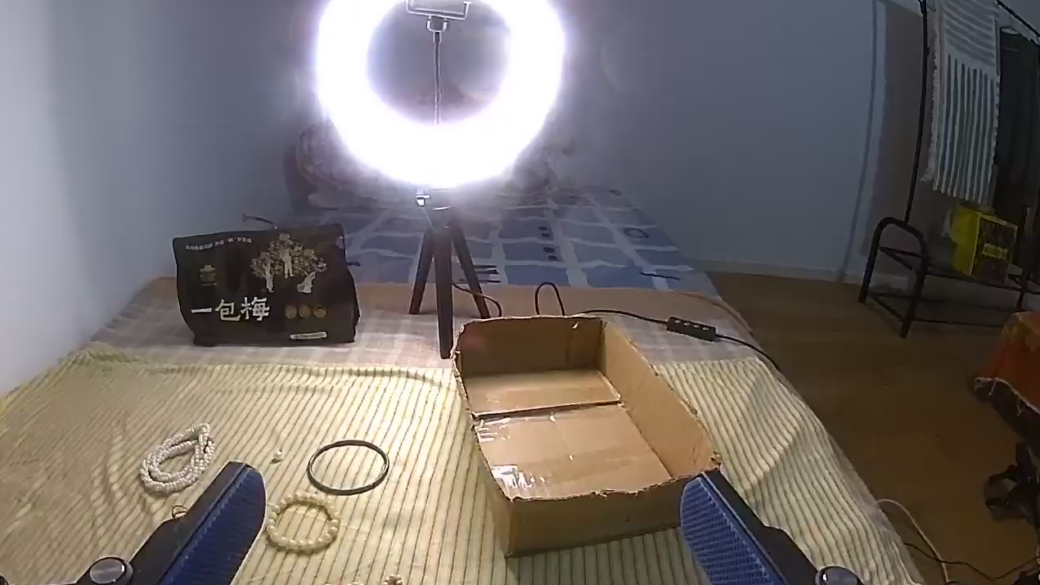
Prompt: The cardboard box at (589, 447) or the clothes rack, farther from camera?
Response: clothes rack

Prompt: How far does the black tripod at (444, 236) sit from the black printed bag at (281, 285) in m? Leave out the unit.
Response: 0.212

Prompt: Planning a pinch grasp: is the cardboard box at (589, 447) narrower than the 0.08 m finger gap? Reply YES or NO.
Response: NO

